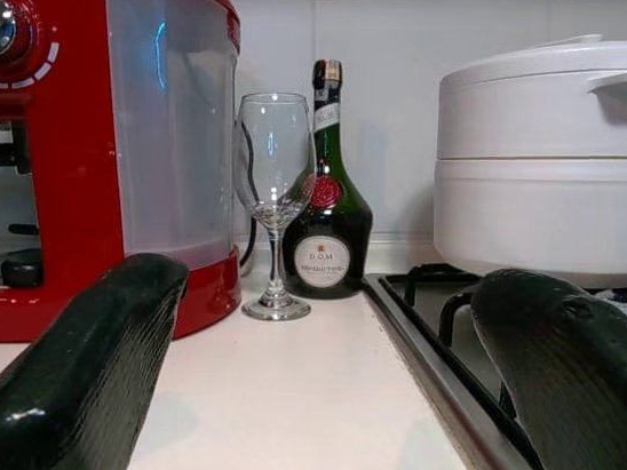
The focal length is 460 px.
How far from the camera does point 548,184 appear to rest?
0.344 metres

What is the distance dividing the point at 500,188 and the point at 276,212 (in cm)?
18.9

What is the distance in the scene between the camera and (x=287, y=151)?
0.403m

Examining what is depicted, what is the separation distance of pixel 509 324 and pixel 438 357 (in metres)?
0.231

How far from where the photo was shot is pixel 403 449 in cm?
22.8

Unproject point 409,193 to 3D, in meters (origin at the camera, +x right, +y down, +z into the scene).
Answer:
(0.117, -0.051, 0.571)

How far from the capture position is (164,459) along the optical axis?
217mm

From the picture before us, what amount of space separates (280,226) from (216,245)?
0.213ft

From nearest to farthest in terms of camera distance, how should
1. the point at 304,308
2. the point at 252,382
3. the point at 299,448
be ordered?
1. the point at 299,448
2. the point at 252,382
3. the point at 304,308

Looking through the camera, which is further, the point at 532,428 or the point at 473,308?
the point at 473,308

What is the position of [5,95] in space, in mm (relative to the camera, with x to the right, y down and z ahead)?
(-223, -101, 324)

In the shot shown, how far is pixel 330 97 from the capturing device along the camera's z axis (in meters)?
0.468

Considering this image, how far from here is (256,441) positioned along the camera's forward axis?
232mm

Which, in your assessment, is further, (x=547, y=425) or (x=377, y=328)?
(x=377, y=328)

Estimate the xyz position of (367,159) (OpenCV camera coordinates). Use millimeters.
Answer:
(65, -92, 563)

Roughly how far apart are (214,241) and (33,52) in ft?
0.627

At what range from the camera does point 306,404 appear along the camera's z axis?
0.887ft

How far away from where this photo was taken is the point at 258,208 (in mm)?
421

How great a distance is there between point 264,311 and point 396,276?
168 mm

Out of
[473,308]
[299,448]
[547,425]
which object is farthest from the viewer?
[299,448]

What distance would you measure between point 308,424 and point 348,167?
1.207ft

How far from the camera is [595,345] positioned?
68mm

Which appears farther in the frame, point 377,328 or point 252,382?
point 377,328
